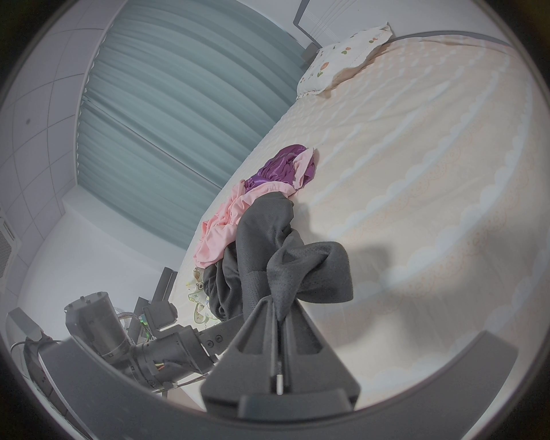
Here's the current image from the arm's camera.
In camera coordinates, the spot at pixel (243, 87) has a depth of 41.8 in.
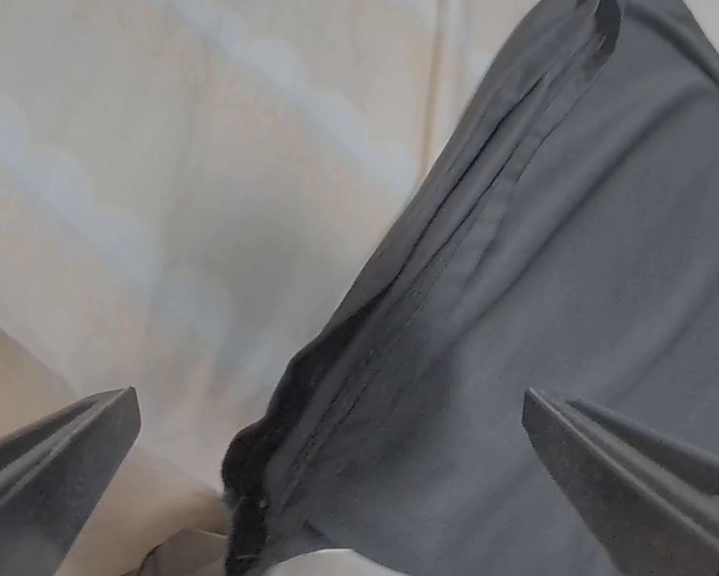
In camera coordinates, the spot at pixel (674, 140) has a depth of 8.3 in.
